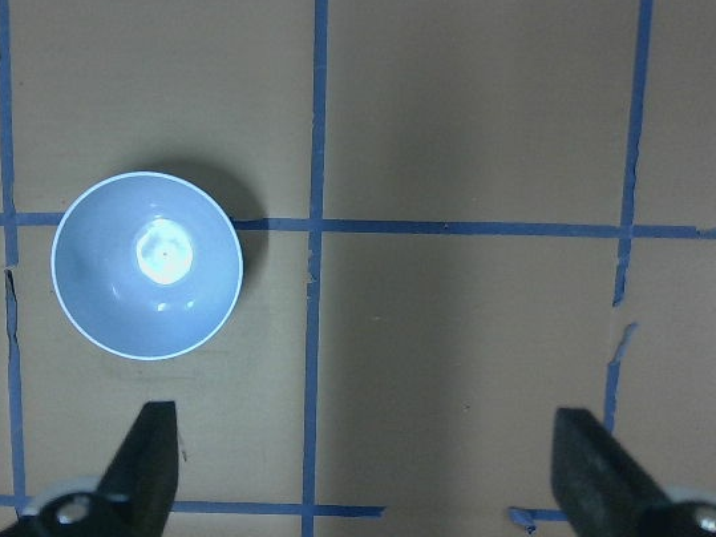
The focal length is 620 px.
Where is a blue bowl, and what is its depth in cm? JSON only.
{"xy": [146, 263], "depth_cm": 48.6}
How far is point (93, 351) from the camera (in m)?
0.504
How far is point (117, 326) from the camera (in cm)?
46.1
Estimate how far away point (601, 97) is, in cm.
46.6
